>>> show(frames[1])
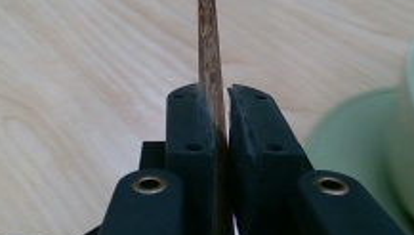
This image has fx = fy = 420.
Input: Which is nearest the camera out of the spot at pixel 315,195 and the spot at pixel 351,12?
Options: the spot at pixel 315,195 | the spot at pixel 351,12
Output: the spot at pixel 315,195
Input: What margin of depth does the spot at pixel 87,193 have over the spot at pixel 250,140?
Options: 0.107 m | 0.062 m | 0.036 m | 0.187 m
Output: 0.107 m
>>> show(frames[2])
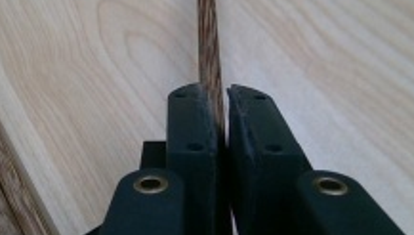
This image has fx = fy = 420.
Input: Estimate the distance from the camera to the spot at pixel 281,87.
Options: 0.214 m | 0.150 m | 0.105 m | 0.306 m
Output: 0.150 m
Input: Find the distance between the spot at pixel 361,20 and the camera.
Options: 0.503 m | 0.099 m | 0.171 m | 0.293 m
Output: 0.171 m
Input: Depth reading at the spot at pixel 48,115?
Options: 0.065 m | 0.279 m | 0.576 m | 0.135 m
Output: 0.135 m
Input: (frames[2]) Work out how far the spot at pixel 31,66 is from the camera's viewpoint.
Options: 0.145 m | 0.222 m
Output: 0.145 m
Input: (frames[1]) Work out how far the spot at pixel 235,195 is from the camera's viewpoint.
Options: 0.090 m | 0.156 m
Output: 0.090 m
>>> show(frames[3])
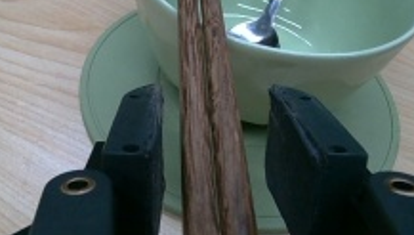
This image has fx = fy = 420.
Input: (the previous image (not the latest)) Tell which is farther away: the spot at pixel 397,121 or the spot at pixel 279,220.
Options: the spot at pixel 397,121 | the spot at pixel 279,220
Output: the spot at pixel 397,121
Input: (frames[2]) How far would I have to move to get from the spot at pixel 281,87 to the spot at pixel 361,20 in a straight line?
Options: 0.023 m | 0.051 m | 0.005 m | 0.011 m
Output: 0.051 m
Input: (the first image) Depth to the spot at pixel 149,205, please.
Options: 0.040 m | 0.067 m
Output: 0.067 m
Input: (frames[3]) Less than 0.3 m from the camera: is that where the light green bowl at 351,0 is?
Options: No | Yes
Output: Yes
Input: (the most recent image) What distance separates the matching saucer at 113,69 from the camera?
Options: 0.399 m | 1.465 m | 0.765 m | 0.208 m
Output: 0.208 m
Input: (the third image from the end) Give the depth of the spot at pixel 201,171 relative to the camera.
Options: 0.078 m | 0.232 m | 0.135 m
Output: 0.078 m
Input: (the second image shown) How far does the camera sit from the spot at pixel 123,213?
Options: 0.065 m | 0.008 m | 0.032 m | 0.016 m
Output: 0.065 m
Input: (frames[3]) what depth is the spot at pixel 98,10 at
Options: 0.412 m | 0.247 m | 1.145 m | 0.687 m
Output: 0.247 m
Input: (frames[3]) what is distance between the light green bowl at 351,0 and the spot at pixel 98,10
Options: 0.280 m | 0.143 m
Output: 0.143 m
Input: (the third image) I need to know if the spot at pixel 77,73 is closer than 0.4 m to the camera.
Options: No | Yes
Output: Yes
